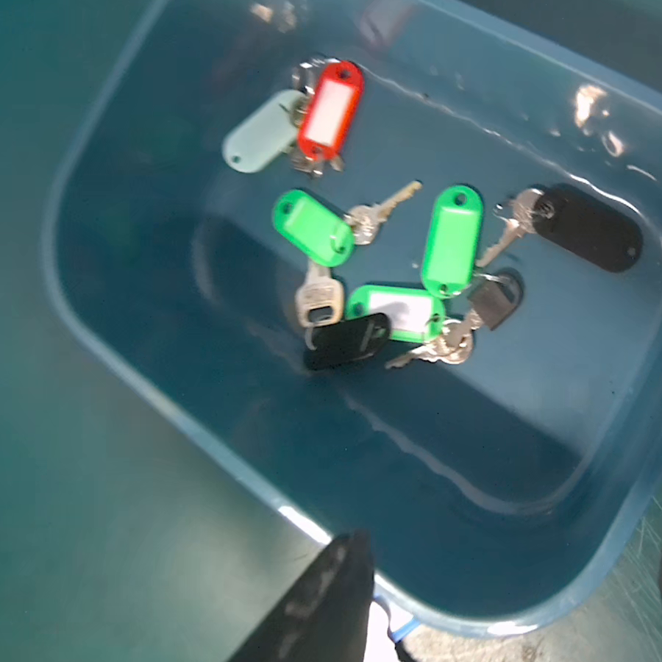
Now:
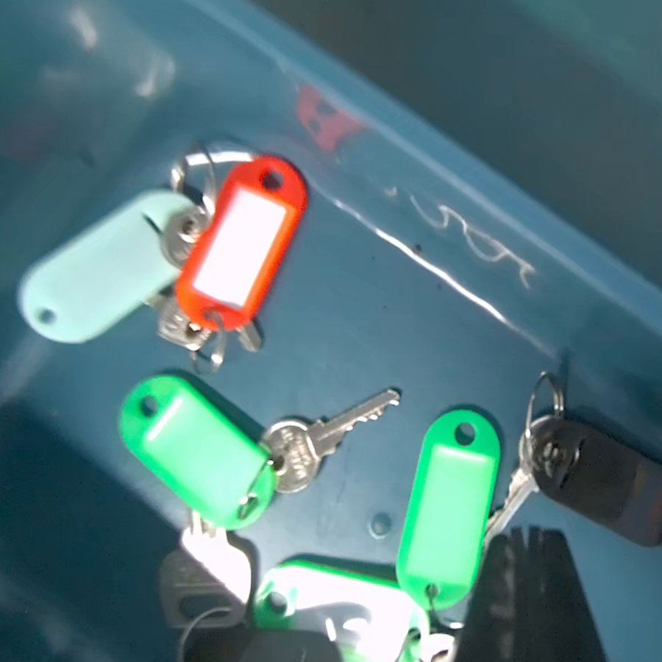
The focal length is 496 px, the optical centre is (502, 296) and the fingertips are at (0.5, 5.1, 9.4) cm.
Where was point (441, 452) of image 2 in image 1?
[445, 211]
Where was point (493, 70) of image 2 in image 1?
out of view
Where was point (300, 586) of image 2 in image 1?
[371, 297]
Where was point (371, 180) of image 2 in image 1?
[409, 62]
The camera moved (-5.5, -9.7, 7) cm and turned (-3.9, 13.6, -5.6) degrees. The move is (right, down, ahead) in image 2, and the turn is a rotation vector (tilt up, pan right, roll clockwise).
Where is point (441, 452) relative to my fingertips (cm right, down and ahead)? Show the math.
Match in image 1: (445, 211)
Lens distortion: small
Without the rotation = (445, 211) rotated by (3.9, -13.6, 5.6) degrees = (329, 158)
Disparity in y = 158 − 452 = -294 px
Pixels from centre = 158 − 296 = -138 px
Depth = (focal length × move down − pixels from centre × move ahead) ÷ disparity = (496 × (-9.7) − (-138) × 7) ÷ (-294) = (-4811.2 − (-966)) ÷ (-294) = -3845.2 ÷ (-294) = 13.1 cm
Right of the camera ≈ -1.6 cm
Down from the camera ≈ 3.9 cm
Offset = (right, down, depth) − fingertips = (-1.6, 3.9, 13.1) − (0.5, 5.1, 9.4) = (-2.1, -1.2, 3.7) cm
If I closed now, would that point be between the fingertips? no
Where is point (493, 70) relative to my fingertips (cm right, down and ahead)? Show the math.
Match in image 1: out of view, so can't triangulate
Depth by eye ≈ 15.8 cm
Right of the camera ≈ -0.3 cm
Down from the camera ≈ -6.7 cm
Offset = (right, down, depth) − fingertips = (-0.3, -6.7, 15.8) − (0.5, 5.1, 9.4) = (-0.8, -11.8, 6.4) cm
If I closed now, would that point be between the fingertips? no
